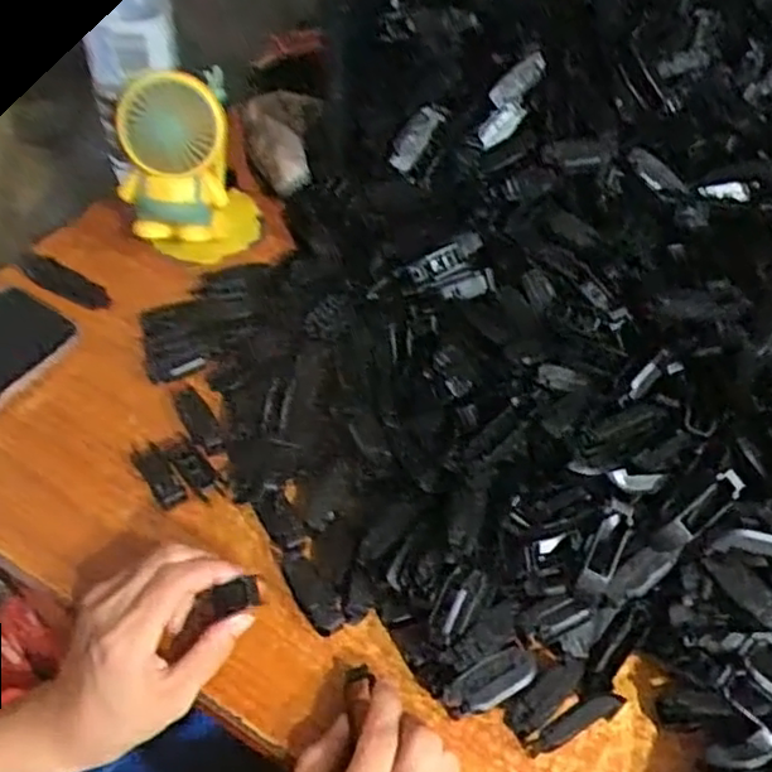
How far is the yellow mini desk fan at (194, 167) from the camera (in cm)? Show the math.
Opposite edges: (143, 72), (210, 264)
True size ≈ 14.3 cm
Size in the image = √((210 - 143)² + (264 - 72)²) = 203 px
Focal length ≈ 800 px
Distance from the camera = focal length × true size / size in the image = 800 × 14.3 / 203 = 56.4 cm
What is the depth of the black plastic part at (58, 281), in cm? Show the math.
Opposite edges: (21, 257), (108, 306)
True size ≈ 7.3 cm
Size in the image = √((108 - 21)² + (306 - 257)²) = 100 px
Distance from the camera = focal length × true size / size in the image = 800 × 7.3 / 100 = 58.4 cm
